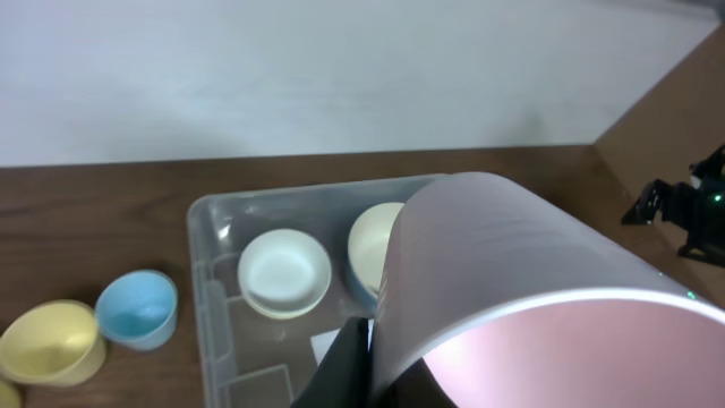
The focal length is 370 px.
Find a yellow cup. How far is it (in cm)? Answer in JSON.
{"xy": [51, 340], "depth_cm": 39.1}
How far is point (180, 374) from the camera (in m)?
0.44
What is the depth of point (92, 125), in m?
0.51
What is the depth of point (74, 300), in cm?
45.6
